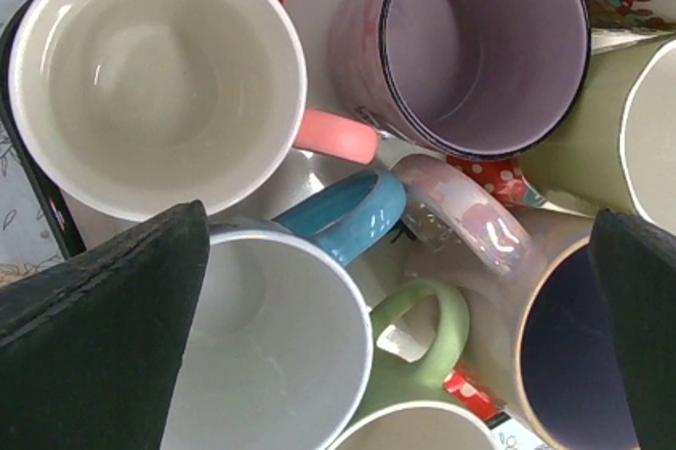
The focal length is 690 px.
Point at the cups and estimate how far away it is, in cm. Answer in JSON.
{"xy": [154, 72], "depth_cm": 29.0}
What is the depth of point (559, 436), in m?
0.241
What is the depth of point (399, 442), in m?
0.258
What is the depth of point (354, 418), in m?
0.227
